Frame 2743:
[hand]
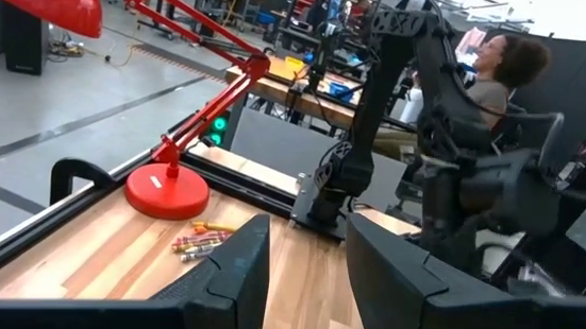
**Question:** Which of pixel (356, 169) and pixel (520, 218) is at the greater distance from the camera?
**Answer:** pixel (356, 169)

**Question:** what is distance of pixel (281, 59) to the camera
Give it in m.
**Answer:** 2.228 m

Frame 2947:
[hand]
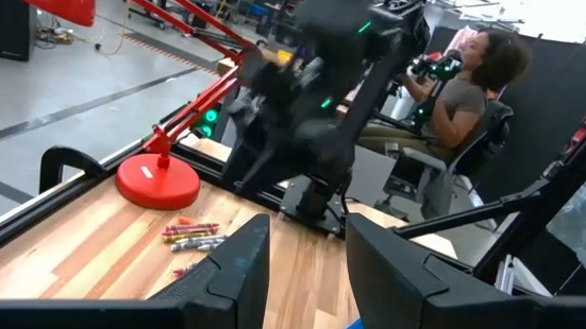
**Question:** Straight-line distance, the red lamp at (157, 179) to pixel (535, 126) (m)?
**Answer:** 3.819 m

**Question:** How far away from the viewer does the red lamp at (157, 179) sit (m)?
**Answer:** 0.604 m

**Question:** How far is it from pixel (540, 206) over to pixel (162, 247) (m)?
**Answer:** 0.633 m

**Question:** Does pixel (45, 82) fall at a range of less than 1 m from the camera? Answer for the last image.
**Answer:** no

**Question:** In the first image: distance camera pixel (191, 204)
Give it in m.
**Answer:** 0.589 m

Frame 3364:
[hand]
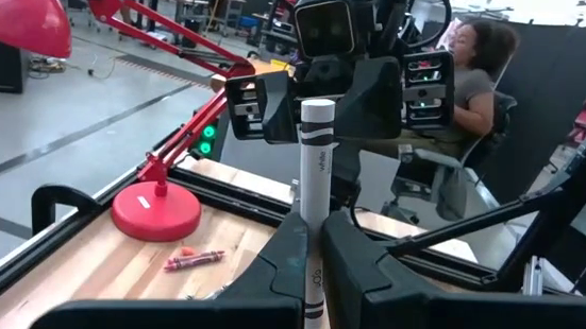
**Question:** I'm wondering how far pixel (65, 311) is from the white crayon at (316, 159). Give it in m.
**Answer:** 0.070 m

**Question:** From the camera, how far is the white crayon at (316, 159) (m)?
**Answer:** 0.095 m

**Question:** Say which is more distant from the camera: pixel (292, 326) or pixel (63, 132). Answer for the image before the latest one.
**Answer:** pixel (63, 132)

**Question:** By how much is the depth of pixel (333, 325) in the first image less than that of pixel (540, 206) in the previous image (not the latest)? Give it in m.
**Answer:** 0.114 m

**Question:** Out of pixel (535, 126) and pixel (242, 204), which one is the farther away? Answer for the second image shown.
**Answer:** pixel (535, 126)

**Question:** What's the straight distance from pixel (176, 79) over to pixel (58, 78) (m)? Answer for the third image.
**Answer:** 1.504 m

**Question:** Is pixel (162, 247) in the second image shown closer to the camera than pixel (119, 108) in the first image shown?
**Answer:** yes

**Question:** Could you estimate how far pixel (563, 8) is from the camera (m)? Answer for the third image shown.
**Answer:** 3.704 m

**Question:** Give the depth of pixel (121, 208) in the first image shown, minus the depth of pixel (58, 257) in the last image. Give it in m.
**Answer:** 0.099 m

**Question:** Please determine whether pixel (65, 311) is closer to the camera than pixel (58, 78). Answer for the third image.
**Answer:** yes

